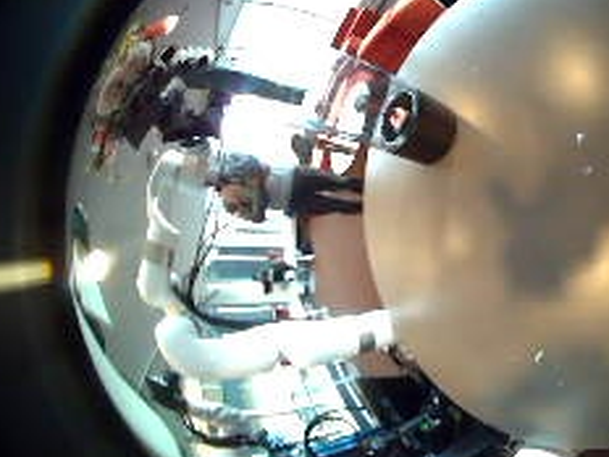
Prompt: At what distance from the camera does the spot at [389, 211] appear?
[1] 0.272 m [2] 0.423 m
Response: 2

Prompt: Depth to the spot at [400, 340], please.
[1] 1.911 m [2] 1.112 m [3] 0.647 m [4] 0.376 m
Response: 4

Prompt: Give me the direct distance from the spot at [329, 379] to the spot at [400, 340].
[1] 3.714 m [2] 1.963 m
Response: 1

